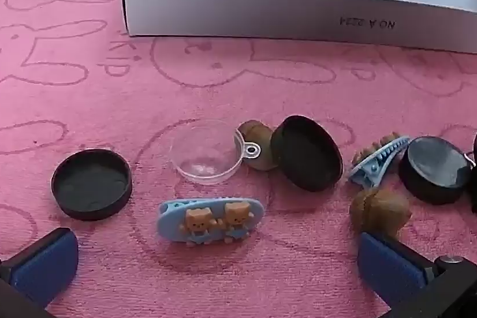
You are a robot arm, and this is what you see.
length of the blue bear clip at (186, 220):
1.5 inches
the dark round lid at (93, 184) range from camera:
6.8 inches
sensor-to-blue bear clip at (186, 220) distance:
6.0 inches
